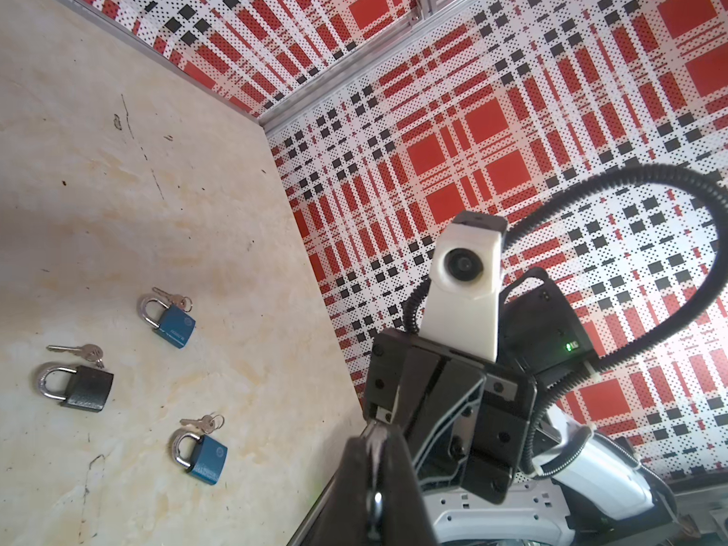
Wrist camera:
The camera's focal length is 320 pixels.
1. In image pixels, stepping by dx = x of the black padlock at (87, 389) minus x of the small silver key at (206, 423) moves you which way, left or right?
Left
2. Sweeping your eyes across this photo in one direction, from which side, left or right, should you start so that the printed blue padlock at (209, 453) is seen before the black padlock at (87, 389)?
Right
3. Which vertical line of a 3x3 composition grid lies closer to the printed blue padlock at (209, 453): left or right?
Left
